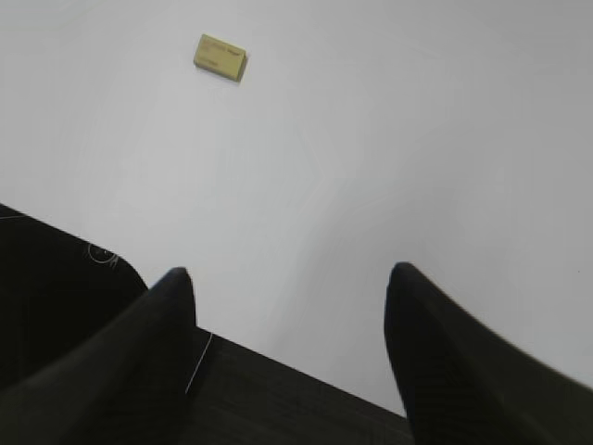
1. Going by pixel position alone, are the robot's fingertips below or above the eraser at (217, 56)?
below
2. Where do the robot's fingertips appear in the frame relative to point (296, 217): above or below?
below
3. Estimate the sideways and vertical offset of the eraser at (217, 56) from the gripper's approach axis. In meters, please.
left: 0.048, then up: 0.037
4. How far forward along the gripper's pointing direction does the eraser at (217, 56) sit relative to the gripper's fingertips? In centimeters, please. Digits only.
23.0
